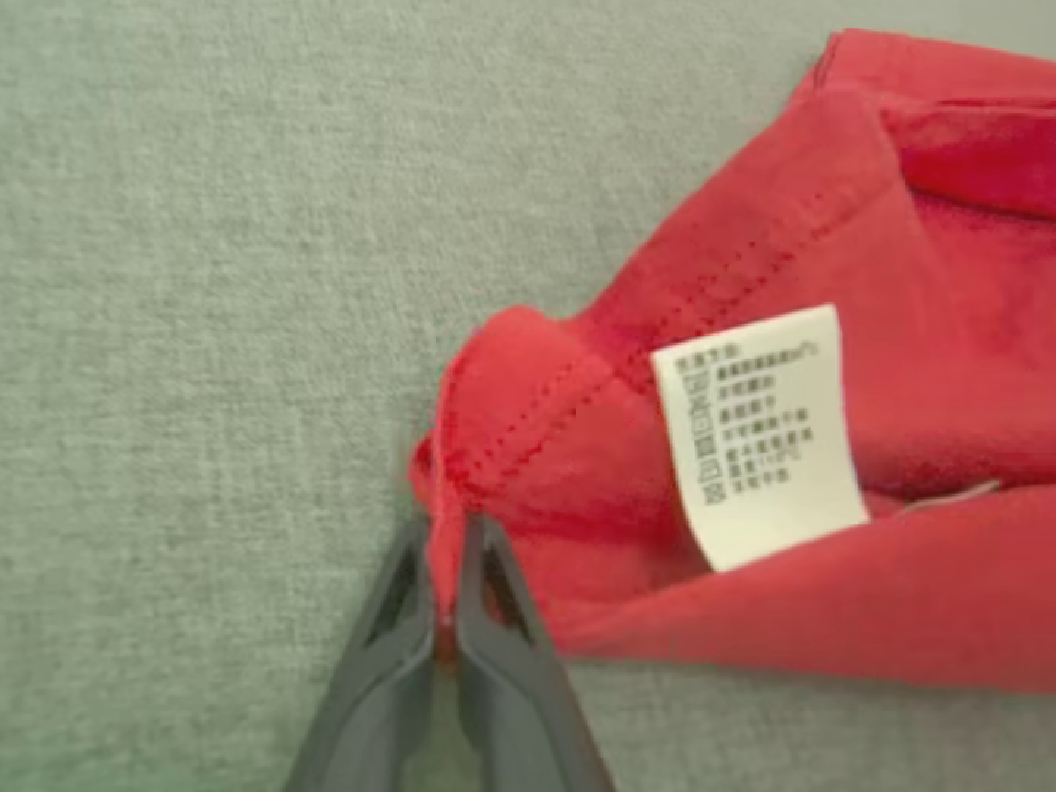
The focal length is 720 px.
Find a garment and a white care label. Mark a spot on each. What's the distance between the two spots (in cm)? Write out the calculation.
Garment: pixel (962, 399), depth ≈ 11.3 cm
White care label: pixel (759, 436), depth ≈ 9.4 cm
Offset in the image plane ≈ 4.3 cm
Depth offset = 11.3 - 9.4 = 1.9 cm
Distance = sqrt(offset in the image plane^2 + depth offset^2) = sqrt(4.3^2 + 1.9^2) = 4.7 cm
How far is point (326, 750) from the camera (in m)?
0.07
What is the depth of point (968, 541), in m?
0.09
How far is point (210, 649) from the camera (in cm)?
8.6
